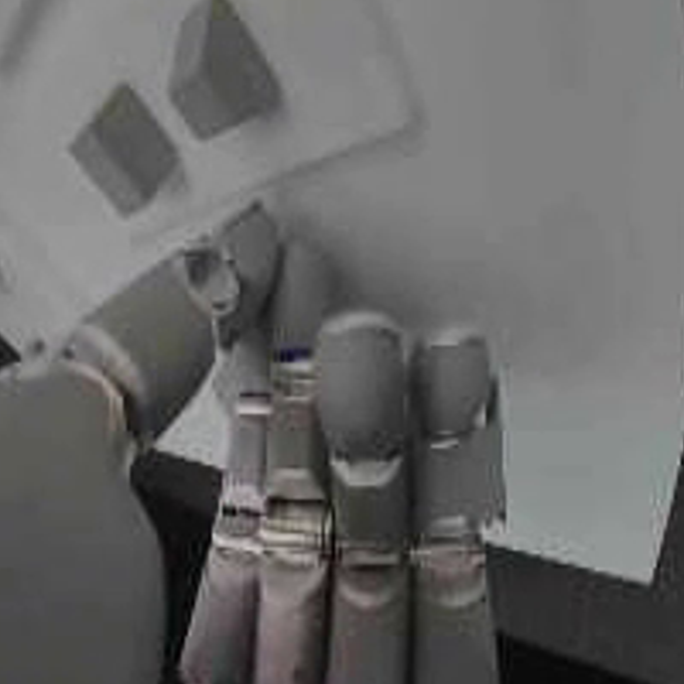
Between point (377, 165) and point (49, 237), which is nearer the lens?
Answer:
Point (377, 165).
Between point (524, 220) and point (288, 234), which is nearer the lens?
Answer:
Point (524, 220).
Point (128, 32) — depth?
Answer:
About 9.2cm.
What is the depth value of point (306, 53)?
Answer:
About 8.4cm.
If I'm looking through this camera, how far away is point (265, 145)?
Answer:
About 10.1cm.
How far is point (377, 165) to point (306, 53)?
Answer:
About 2.8cm.
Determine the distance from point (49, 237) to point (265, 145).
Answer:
About 13.0cm.
